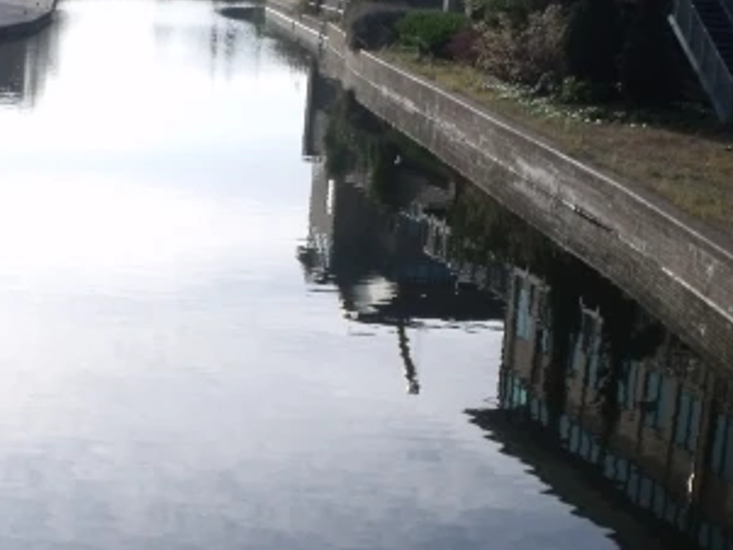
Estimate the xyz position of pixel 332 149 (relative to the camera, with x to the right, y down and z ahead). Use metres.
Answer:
(-0.77, -2.84, 41.76)

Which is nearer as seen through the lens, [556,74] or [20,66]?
[556,74]

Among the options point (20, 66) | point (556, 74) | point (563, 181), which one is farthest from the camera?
point (20, 66)

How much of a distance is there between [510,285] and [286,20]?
46.5m

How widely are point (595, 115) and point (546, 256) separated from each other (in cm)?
892

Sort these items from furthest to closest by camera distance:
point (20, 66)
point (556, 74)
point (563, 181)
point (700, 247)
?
point (20, 66)
point (556, 74)
point (563, 181)
point (700, 247)

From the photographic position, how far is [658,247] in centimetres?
2604

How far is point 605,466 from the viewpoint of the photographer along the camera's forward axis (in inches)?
749

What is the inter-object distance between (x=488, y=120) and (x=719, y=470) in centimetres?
1867

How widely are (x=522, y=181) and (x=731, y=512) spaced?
1676 centimetres

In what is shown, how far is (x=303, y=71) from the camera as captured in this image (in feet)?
194

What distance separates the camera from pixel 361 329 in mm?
24383

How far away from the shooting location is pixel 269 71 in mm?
58324

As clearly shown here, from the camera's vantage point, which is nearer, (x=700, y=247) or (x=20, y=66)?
(x=700, y=247)

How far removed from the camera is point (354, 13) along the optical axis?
5641 centimetres

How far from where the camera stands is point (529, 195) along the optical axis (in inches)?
1307

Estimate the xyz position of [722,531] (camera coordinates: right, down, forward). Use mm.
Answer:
(3287, 2376, 17140)

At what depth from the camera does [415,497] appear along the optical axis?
56.8 feet

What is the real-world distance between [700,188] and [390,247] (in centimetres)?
530

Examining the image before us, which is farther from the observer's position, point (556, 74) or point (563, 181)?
point (556, 74)

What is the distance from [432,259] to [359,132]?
49.2 feet

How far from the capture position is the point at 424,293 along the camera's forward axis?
2726 cm

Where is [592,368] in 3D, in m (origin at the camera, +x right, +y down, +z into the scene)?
(2.79, 1.15, 22.80)
